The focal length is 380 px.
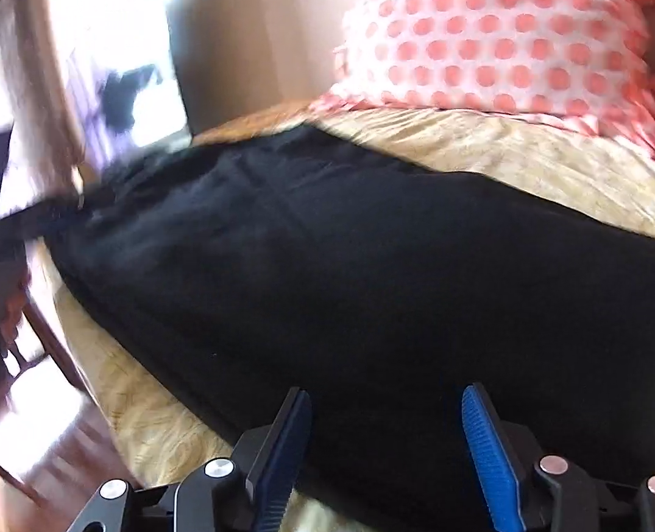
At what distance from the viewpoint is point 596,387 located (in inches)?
4.11

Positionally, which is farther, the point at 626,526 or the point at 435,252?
the point at 435,252

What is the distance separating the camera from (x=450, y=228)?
19.3 cm

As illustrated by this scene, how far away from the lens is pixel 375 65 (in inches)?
19.05

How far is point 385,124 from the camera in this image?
42.6cm

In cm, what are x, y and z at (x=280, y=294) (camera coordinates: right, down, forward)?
(-2.4, 1.4, 18.6)

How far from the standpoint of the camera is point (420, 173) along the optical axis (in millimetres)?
260

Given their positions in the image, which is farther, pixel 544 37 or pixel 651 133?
pixel 544 37

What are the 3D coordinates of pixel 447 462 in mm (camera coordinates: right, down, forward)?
(37, 62, 102)

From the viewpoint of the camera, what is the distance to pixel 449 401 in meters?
0.121

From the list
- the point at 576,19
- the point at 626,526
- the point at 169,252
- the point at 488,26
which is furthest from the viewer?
the point at 488,26

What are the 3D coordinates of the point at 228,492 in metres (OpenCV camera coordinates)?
(-0.022, 0.045, 0.065)

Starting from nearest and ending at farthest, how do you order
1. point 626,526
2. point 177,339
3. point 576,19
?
point 626,526 < point 177,339 < point 576,19

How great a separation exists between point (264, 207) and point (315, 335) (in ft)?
0.450

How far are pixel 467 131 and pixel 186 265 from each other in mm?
303

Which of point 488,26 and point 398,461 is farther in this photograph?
point 488,26

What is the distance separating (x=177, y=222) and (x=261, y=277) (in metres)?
0.133

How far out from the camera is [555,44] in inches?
12.28

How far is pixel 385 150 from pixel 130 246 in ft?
0.801

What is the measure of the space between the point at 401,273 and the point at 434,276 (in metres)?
0.016

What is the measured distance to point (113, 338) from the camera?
20.3 centimetres

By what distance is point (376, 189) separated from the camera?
0.805 feet

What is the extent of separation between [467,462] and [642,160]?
340 mm
